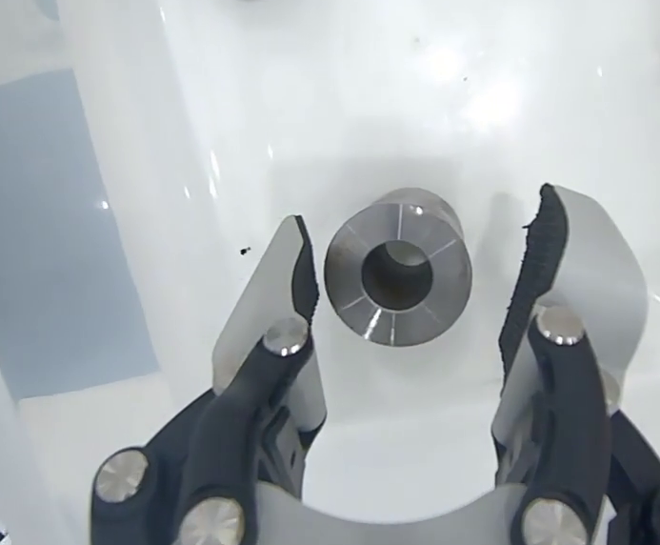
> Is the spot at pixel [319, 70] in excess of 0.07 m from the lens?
yep
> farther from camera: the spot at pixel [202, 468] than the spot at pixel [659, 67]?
nope
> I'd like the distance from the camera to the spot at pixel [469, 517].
0.061 m
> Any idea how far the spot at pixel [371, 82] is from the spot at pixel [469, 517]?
0.131 m
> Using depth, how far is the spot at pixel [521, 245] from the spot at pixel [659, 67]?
0.074 m
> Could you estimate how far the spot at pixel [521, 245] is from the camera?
0.150 m
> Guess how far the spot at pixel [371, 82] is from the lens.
0.149 m
